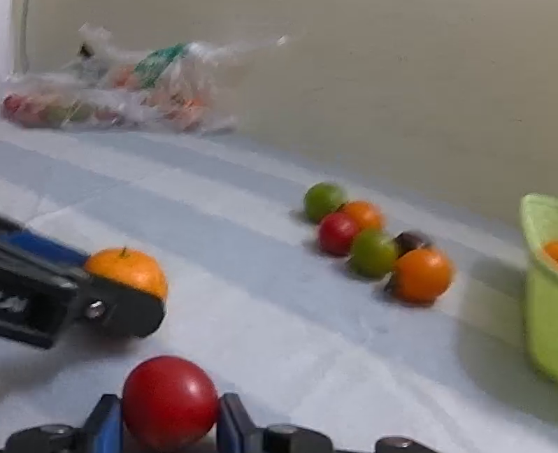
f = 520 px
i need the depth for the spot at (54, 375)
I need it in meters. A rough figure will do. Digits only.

0.18

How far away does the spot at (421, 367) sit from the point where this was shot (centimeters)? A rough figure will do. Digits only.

22

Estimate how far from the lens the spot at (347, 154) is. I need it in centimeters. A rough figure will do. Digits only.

54

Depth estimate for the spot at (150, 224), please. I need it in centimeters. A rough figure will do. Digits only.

31

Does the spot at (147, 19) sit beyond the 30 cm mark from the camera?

Yes

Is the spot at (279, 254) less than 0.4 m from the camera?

Yes

